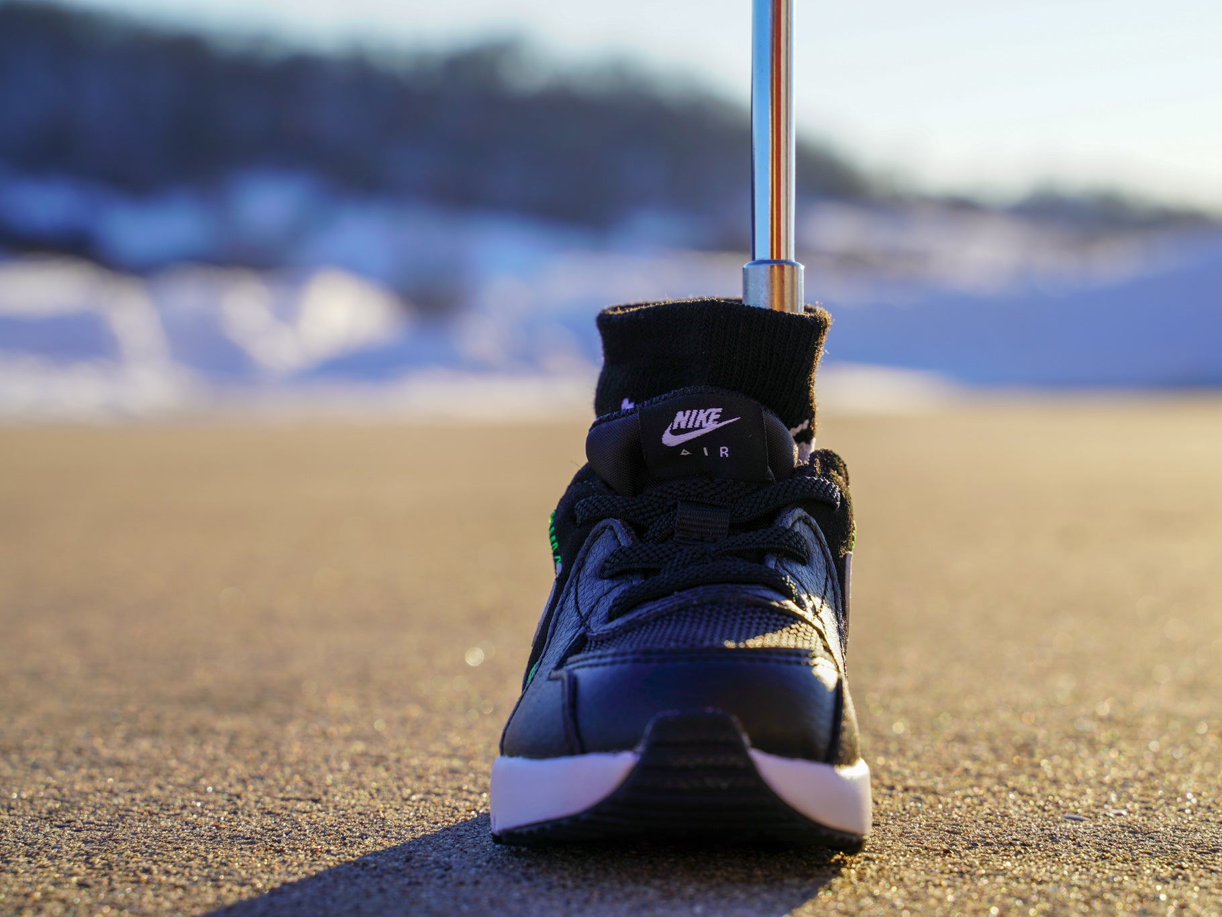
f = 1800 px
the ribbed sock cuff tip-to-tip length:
0.06 meters.
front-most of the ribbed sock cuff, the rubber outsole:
The rubber outsole.
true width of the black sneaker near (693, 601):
0.07 meters.
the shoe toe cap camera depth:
0.37 meters.
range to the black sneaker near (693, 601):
0.40 meters.
